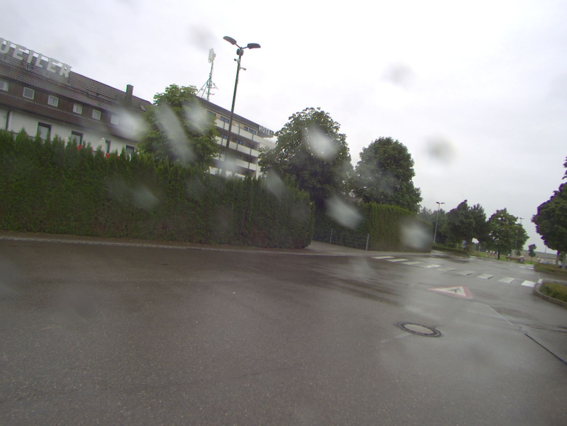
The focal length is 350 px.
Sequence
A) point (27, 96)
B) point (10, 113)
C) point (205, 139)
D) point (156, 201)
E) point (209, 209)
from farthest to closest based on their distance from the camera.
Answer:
point (27, 96) > point (10, 113) > point (205, 139) > point (209, 209) > point (156, 201)

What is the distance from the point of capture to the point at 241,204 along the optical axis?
14.8m

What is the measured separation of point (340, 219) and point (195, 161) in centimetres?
1042

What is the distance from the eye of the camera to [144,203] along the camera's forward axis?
41.4 feet

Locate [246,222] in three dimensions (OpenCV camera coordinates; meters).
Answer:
(-1.61, 0.38, 15.06)

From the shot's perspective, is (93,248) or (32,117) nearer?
(93,248)

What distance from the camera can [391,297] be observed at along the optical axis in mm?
8091

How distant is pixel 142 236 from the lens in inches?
499

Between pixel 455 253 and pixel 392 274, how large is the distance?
3793 cm

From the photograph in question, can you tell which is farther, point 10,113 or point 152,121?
point 10,113

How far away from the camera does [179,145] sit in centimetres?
1552

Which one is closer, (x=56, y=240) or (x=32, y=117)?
(x=56, y=240)

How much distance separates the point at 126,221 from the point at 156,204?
45.1 inches

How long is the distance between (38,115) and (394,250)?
100 feet

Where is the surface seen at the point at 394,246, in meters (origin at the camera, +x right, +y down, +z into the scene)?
(8.08, 2.34, 25.24)

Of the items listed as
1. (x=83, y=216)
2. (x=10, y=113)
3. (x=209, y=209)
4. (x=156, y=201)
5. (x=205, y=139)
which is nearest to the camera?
(x=83, y=216)

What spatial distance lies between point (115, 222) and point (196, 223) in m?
2.86

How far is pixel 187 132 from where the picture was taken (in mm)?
15263

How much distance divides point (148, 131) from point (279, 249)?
7521 millimetres

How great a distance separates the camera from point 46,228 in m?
11.0

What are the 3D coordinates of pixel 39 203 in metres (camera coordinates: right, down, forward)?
(-7.54, -0.27, 10.92)

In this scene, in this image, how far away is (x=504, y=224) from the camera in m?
67.7

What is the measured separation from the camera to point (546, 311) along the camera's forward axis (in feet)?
29.1
